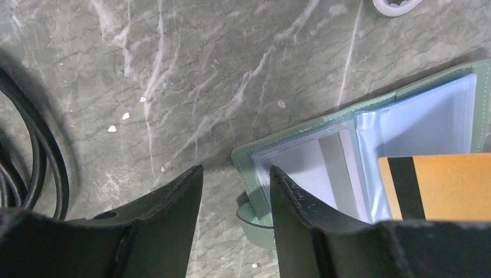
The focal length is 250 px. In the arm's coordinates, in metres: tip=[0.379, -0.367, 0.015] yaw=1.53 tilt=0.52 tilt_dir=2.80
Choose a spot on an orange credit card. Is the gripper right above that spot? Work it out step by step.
Orange credit card: at (437, 185)
Spot straight below the gripper: (233, 166)
Error right in the picture ≈ 0.111 m
Error up in the picture ≈ -0.002 m
Picture right, in the arm's axes = (cos(yaw), sin(yaw)) = (cos(1.53), sin(1.53)) = (0.041, 0.999)
Picture up, in the arm's axes = (-sin(yaw), cos(yaw)) = (-0.999, 0.041)
Move = error right · picture right + error up · picture up = 0.111 · (0.041, 0.999) + (-0.002) · (-0.999, 0.041) = (0.007, 0.111) m
Target = tip + move = (0.379, -0.367) + (0.007, 0.111) = (0.386, -0.256) m
Distance to move = √(0.007² + 0.111²) = 0.111 m
Lined up (within 0.02 m)? 0.111 ≥ 0.02, so no
